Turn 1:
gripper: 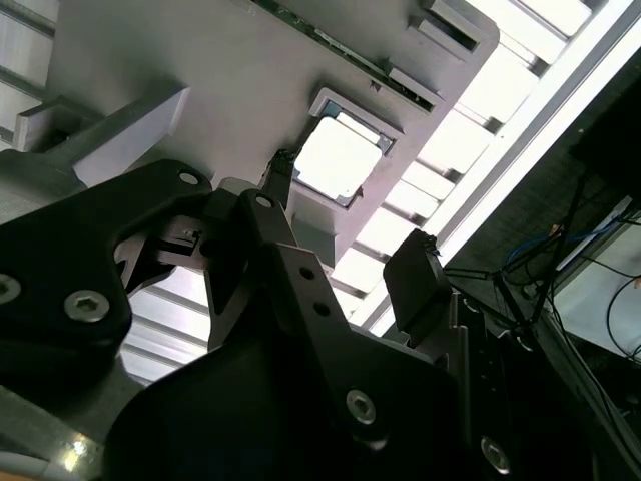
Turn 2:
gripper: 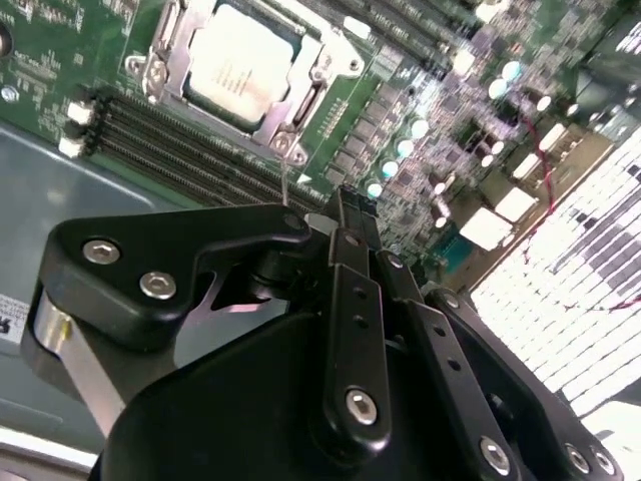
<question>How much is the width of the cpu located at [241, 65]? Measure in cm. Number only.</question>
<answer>4</answer>
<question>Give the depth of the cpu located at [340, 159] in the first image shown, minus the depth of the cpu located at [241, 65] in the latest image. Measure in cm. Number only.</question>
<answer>5</answer>
